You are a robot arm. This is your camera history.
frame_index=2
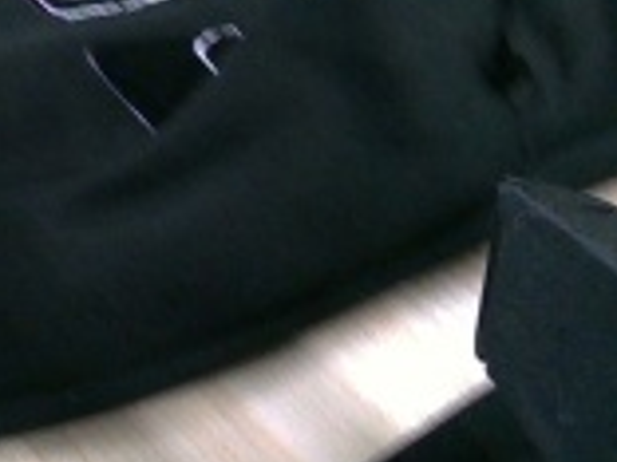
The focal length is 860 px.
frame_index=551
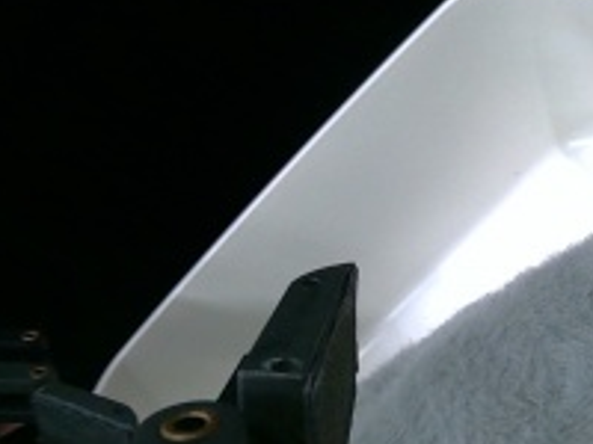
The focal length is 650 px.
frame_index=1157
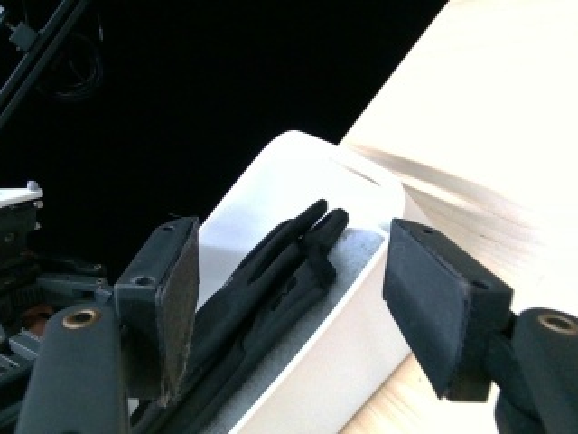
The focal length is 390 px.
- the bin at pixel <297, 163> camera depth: 14.9 inches
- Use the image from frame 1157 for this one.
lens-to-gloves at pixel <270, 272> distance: 10.2 inches
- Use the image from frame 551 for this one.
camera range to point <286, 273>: 11.9 inches
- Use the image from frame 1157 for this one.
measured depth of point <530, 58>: 13.5 inches
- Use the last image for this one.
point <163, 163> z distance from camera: 38.5 inches
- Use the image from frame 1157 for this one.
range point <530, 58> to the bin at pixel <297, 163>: 8.3 inches
